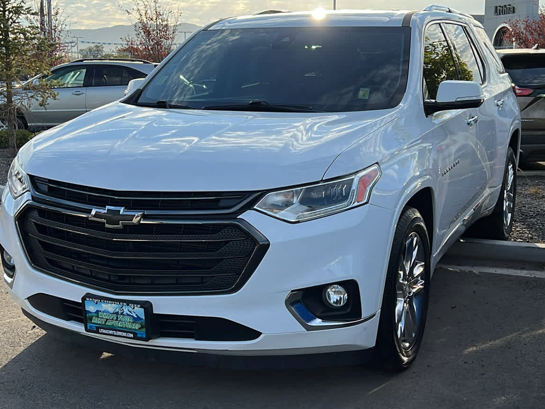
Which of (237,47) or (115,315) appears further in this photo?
(237,47)

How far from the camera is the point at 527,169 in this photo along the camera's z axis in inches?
403

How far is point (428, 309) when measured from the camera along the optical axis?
15.2 ft

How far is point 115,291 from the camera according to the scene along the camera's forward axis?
129 inches

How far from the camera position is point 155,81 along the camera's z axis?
496 cm

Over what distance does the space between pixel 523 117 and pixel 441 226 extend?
520 cm

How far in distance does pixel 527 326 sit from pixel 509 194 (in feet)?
7.03

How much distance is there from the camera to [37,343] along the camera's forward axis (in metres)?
4.20

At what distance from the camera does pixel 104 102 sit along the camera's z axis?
14389 mm

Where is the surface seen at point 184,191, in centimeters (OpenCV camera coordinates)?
(-38, -5, 312)

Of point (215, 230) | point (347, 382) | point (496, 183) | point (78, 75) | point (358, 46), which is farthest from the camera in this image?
point (78, 75)

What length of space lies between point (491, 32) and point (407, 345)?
49.5m

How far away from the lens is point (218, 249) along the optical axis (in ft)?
10.3

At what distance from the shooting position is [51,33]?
23.0 meters

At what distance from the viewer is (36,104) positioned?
14262mm

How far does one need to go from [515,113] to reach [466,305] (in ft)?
7.50

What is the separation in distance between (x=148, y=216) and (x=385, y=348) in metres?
1.30

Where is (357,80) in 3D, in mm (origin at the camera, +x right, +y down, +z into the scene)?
(509, -739, 4368)

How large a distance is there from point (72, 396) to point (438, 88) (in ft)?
8.83

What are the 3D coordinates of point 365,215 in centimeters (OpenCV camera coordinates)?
(41, 5, 323)

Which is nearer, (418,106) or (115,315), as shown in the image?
(115,315)

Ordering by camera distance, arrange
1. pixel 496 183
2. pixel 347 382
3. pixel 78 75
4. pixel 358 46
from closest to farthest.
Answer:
pixel 347 382, pixel 358 46, pixel 496 183, pixel 78 75
